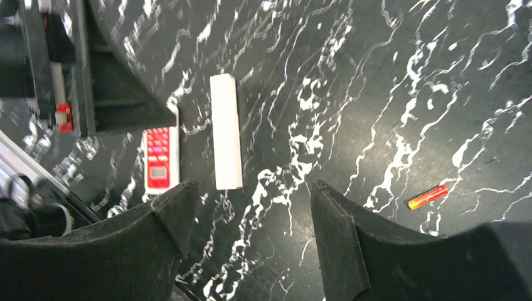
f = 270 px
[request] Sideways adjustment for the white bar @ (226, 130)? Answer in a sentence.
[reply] The side-to-side move that centers the gripper on the white bar @ (226, 130) is 0.043 m to the left.
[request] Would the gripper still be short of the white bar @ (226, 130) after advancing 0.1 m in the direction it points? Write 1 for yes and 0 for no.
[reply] 1
